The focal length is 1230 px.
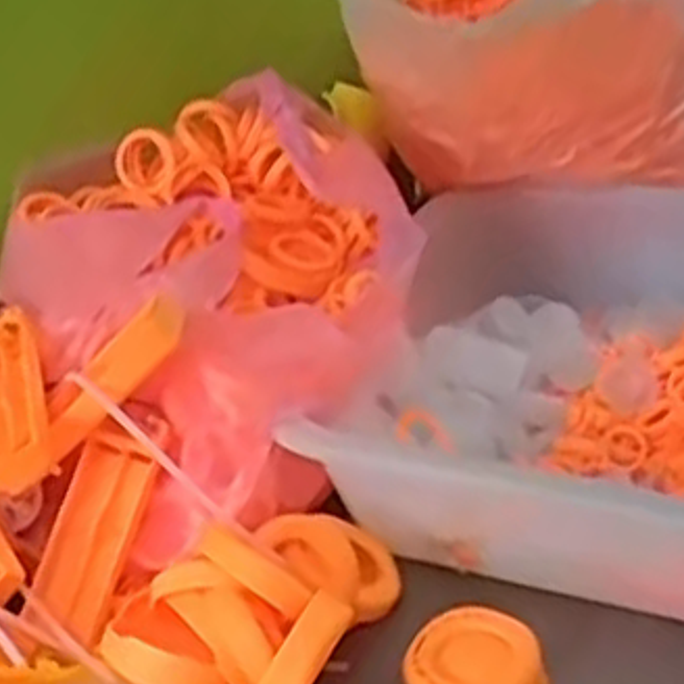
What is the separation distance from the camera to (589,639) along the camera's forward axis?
0.525 metres

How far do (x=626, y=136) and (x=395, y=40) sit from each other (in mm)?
165

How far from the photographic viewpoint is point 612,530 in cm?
48.5

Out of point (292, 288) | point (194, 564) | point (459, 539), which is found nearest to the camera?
point (194, 564)

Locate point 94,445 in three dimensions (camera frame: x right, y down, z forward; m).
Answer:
(-0.109, 0.046, 0.549)

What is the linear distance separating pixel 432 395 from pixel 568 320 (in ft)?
0.294

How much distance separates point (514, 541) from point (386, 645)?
7.3cm

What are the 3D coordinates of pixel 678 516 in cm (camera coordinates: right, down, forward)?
(12.8, 6.6, 45.8)

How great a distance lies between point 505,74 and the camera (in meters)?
0.645

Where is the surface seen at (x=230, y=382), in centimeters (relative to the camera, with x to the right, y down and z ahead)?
(-4.8, 1.8, 53.8)

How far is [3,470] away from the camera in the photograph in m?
0.512

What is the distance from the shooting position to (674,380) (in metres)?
0.619

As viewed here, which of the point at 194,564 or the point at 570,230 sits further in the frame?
the point at 570,230

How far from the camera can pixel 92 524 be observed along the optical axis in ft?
1.801

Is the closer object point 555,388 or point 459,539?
point 459,539

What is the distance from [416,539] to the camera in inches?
22.26

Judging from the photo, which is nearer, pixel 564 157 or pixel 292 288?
pixel 292 288

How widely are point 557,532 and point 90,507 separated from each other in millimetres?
207

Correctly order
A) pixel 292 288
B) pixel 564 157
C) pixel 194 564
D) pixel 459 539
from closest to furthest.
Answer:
pixel 194 564 < pixel 459 539 < pixel 292 288 < pixel 564 157

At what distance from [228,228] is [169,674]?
23.8cm

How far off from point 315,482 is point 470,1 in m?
0.357

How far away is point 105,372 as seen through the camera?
0.530 metres

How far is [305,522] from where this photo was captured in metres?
0.547
